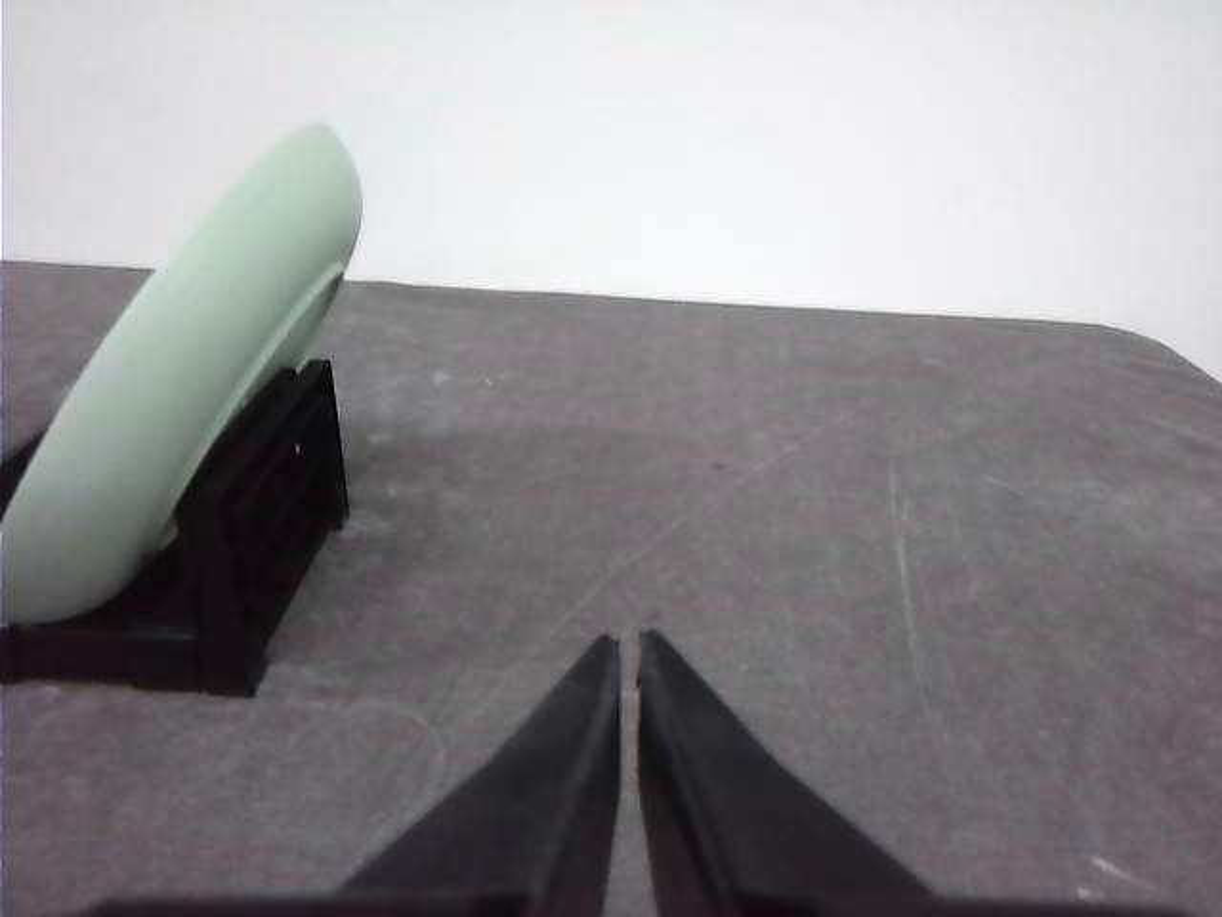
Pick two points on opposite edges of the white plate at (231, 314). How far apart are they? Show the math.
True size ~ 4.3 cm
Edges: (109, 331), (228, 420)
Apparent size = sqrt((228 - 109)**2 + (420 - 331)**2) = 149 px
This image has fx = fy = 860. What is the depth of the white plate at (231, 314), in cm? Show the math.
Depth = focal length * true size / apparent size = 860 * 4.3 / 149 = 24.8 cm
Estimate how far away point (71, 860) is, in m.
0.242
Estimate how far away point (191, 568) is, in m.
0.279
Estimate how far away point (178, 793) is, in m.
0.264
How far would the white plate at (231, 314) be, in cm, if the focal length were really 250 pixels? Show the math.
Depth = focal length * true size / apparent size = 250 * 4.3 / 149 = 7.2 cm
